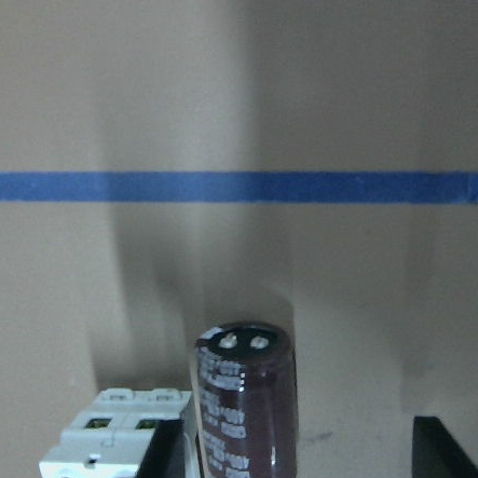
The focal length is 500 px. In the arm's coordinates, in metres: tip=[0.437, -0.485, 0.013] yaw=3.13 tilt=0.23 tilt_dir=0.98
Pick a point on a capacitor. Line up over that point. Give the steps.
Capacitor: pixel (244, 415)
Where the gripper would land: (297, 416)
Gap right in the picture ≈ -0.017 m
Gap up in the picture ≈ 0.007 m
Picture right, in the arm's axes = (cos(yaw), sin(yaw)) = (cos(3.13), sin(3.13)) = (-1.000, 0.012)
Picture up, in the arm's axes = (-sin(yaw), cos(yaw)) = (-0.012, -1.000)
Move = gap right × picture right + gap up × picture up = -0.017 × (-1.000, 0.012) + 0.007 × (-0.012, -1.000) = (0.017, -0.007) m
Target = tip + move = (0.437, -0.485) + (0.017, -0.007) = (0.454, -0.492) m
Length of the move = √(0.017² + (-0.007)²) = 0.018 m
Lined up before moving (within 0.02 m)? 0.018 < 0.02, so yes
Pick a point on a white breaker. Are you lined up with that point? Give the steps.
White breaker: pixel (112, 454)
Where the gripper would land: (297, 416)
Gap right in the picture ≈ -0.058 m
Gap up in the picture ≈ -0.004 m
Picture right, in the arm's axes = (cos(yaw), sin(yaw)) = (cos(3.13), sin(3.13)) = (-1.000, 0.012)
Picture up, in the arm's axes = (-sin(yaw), cos(yaw)) = (-0.012, -1.000)
Move = gap right × picture right + gap up × picture up = -0.058 × (-1.000, 0.012) + (-0.004) × (-0.012, -1.000) = (0.058, 0.003) m
Target = tip + move = (0.437, -0.485) + (0.058, 0.003) = (0.495, -0.482) m
Length of the move = √(0.058² + 0.003²) = 0.058 m
Lined up (within 0.02 m)? 0.058 ≥ 0.02, so no
